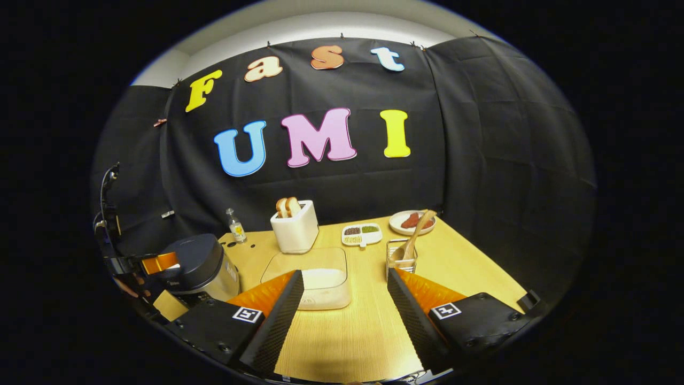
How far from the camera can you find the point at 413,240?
1.272ft

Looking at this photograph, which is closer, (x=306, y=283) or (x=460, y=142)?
(x=306, y=283)

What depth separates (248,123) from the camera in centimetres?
72.7

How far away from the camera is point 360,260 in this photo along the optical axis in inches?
20.63

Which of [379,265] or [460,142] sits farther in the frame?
[460,142]

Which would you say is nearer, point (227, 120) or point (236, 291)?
point (236, 291)

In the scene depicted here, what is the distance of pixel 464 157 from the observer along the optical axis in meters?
0.847

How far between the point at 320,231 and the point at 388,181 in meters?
0.482

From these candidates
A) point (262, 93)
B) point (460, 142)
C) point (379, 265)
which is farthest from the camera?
point (460, 142)

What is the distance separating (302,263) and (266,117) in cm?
79.2

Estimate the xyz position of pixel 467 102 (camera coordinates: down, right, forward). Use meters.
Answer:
(-0.683, 0.792, 0.707)

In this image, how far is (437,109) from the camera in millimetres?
877

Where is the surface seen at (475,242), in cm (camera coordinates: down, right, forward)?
(33.5, 85.1, 82.4)

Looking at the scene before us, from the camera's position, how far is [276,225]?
0.571 metres

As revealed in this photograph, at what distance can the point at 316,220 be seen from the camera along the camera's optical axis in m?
0.746

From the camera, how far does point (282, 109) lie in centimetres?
74.2

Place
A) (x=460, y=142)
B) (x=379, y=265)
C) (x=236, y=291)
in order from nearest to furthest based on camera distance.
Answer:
(x=236, y=291) < (x=379, y=265) < (x=460, y=142)

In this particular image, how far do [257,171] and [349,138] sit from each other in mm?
522

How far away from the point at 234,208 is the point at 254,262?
0.444m

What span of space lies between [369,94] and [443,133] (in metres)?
0.563

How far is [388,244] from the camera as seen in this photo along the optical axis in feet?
1.466

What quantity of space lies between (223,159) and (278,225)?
58.5cm

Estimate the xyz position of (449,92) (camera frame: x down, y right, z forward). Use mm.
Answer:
(-812, 725, 787)
